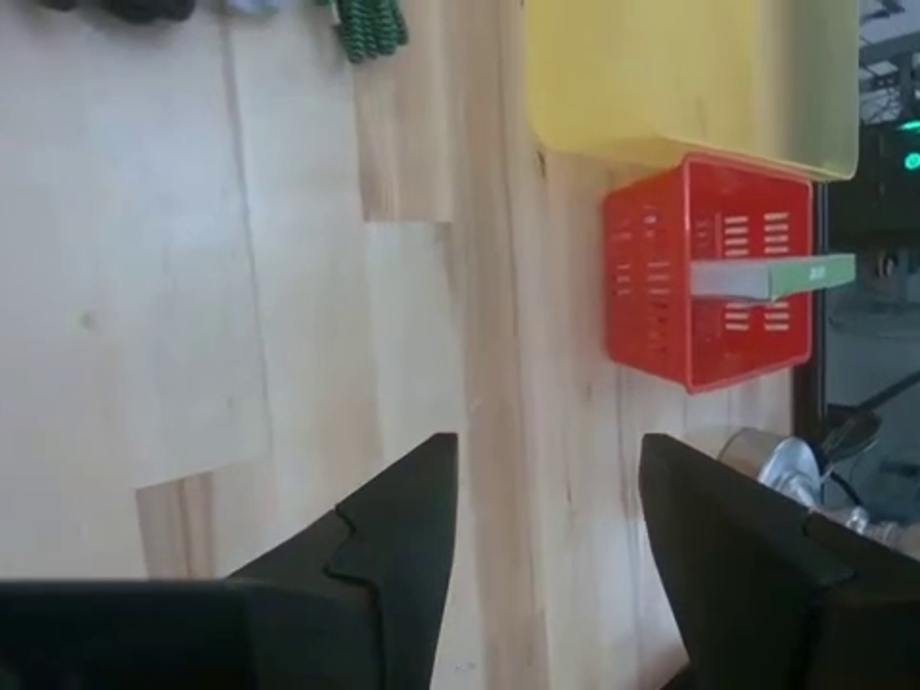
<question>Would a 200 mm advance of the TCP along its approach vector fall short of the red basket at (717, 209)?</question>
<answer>yes</answer>
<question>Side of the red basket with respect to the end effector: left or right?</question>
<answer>right</answer>
